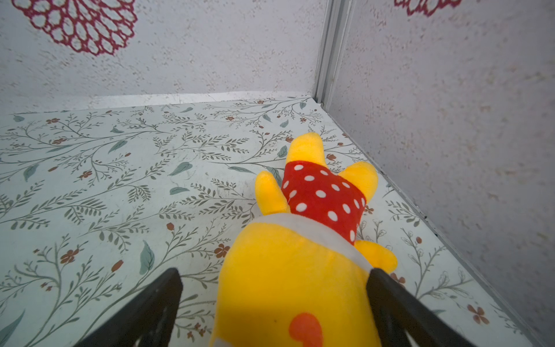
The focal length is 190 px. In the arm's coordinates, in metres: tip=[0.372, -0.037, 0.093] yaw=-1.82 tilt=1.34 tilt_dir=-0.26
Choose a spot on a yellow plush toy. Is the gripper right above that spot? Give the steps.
Yellow plush toy: at (300, 240)
Where the gripper would land: (276, 280)
Error right in the picture ≈ 0.014 m
Error up in the picture ≈ 0.019 m
Picture right, in the arm's axes = (cos(yaw), sin(yaw)) = (cos(-1.82), sin(-1.82)) = (-0.247, -0.969)
Picture up, in the arm's axes = (-sin(yaw), cos(yaw)) = (0.969, -0.247)
Move = error right × picture right + error up × picture up = 0.014 × (-0.247, -0.969) + 0.019 × (0.969, -0.247) = (0.015, -0.018) m
Goal = tip + move = (0.372, -0.037) + (0.015, -0.018) = (0.387, -0.055) m
Distance to move = √(0.015² + (-0.018)²) = 0.023 m
Lined up (within 0.02 m)? 0.023 ≥ 0.02, so no
